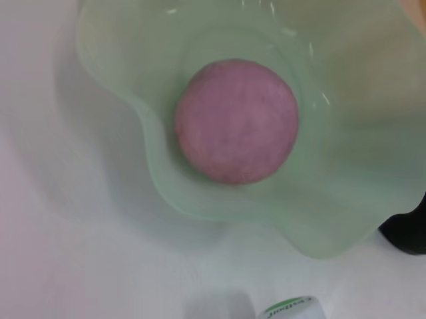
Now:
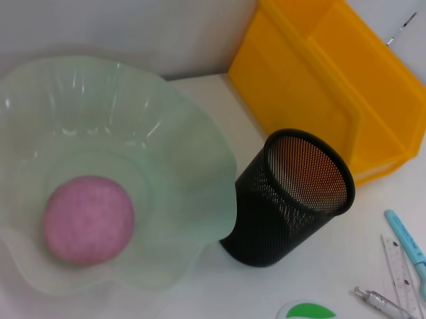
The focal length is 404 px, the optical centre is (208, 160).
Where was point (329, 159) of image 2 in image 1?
out of view
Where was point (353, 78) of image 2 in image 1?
out of view
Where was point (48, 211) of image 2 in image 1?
[194, 95]
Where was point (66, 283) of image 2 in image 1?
[198, 201]
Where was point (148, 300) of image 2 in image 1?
[273, 246]
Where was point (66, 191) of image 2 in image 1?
[226, 75]
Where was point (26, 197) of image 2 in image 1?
[158, 67]
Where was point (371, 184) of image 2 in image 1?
out of view
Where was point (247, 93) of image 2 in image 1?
out of view
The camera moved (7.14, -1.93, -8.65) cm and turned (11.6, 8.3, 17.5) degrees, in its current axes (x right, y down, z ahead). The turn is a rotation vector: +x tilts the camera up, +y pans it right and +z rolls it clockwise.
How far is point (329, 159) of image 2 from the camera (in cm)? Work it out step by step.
Same point in image 1: out of view, so can't triangulate
Depth ≈ 34.9 cm
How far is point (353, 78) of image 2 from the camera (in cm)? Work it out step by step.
Same point in image 1: out of view, so can't triangulate
Depth ≈ 50.7 cm
